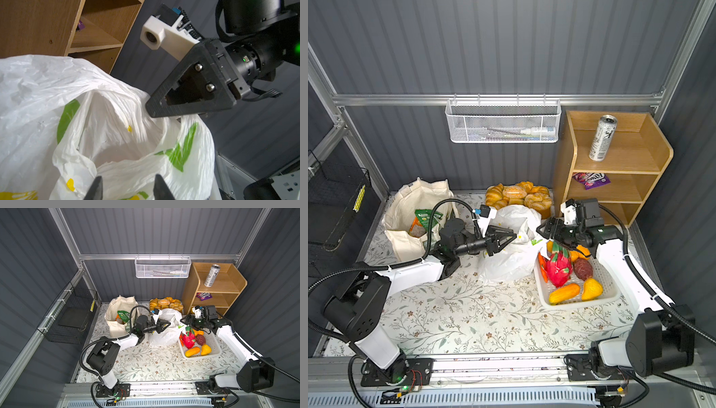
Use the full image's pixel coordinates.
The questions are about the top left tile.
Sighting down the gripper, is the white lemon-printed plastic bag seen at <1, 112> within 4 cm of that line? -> No
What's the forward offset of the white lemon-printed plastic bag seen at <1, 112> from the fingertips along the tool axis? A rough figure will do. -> 3 cm
